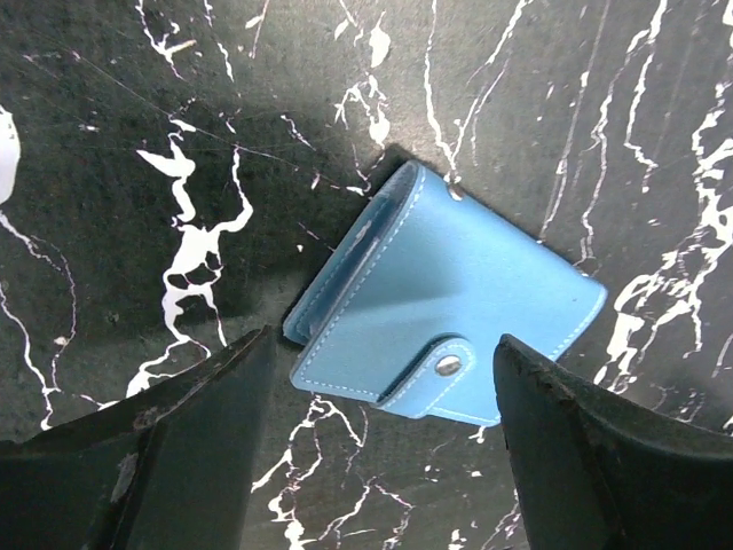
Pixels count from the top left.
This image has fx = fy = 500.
Q: Can you tell how far the card holder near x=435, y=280 is from the camera?
A: 16.0 cm
Q: How far left/right must the TCP travel to sit in line with the card holder?
A: 1.8 cm to the right
